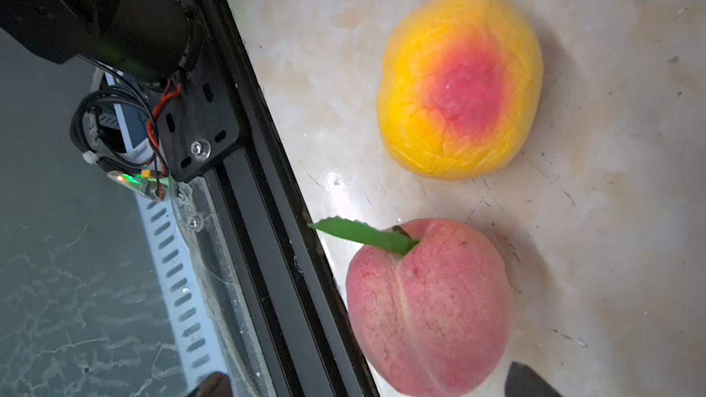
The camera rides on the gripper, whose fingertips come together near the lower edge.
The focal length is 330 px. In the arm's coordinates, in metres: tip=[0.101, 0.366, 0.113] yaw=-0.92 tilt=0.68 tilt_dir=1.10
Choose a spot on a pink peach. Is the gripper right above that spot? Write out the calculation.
Pink peach: pixel (427, 312)
Going straight down, the gripper lands at: (400, 355)
Error right in the picture ≈ 0.011 m
Error up in the picture ≈ 0.017 m
Picture right, in the arm's axes = (cos(yaw), sin(yaw)) = (cos(-0.92), sin(-0.92)) = (0.606, -0.796)
Picture up, in the arm's axes = (-sin(yaw), cos(yaw)) = (0.796, 0.606)
Move = error right · picture right + error up · picture up = 0.011 · (0.606, -0.796) + 0.017 · (0.796, 0.606) = (0.020, 0.002) m
New position = tip + move = (0.101, 0.366) + (0.020, 0.002) = (0.121, 0.368) m
Distance to move = √(0.020² + 0.002²) = 0.02010 m
Lined up (within 0.02 m)? 0.02010 ≥ 0.02, so no
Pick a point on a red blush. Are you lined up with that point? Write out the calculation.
Red blush: pixel (460, 86)
Going straight down, the gripper lands at: (400, 355)
Error right in the picture ≈ 0.026 m
Error up in the picture ≈ 0.096 m
Picture right, in the arm's axes = (cos(yaw), sin(yaw)) = (cos(-0.92), sin(-0.92)) = (0.606, -0.796)
Picture up, in the arm's axes = (-sin(yaw), cos(yaw)) = (0.796, 0.606)
Move = error right · picture right + error up · picture up = 0.026 · (0.606, -0.796) + 0.096 · (0.796, 0.606) = (0.092, 0.037) m
New position = tip + move = (0.101, 0.366) + (0.092, 0.037) = (0.193, 0.403) m
Distance to move = √(0.092² + 0.037²) = 0.099 m
Lined up (within 0.02 m)? 0.099 ≥ 0.02, so no
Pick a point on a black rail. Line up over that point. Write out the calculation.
Black rail: pixel (295, 274)
Going straight down, the gripper lands at: (400, 355)
Error right in the picture ≈ -0.092 m
Error up in the picture ≈ 0.023 m
Picture right, in the arm's axes = (cos(yaw), sin(yaw)) = (cos(-0.92), sin(-0.92)) = (0.606, -0.796)
Picture up, in the arm's axes = (-sin(yaw), cos(yaw)) = (0.796, 0.606)
Move = error right · picture right + error up · picture up = -0.092 · (0.606, -0.796) + 0.023 · (0.796, 0.606) = (-0.037, 0.087) m
New position = tip + move = (0.101, 0.366) + (-0.037, 0.087) = (0.064, 0.453) m
Distance to move = √((-0.037)² + 0.087²) = 0.095 m
Already lined up (within 0.02 m)? 0.095 ≥ 0.02, so no
